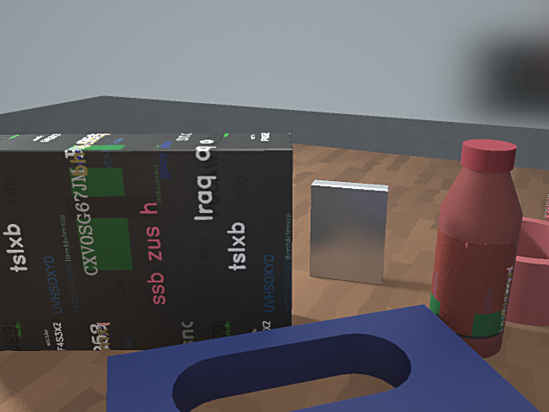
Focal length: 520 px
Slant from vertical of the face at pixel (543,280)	0 degrees
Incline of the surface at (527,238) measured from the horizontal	90 degrees
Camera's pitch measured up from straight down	70 degrees
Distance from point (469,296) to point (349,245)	120mm
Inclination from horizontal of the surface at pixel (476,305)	90 degrees
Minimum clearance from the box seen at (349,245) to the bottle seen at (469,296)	61mm
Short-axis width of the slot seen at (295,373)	53mm
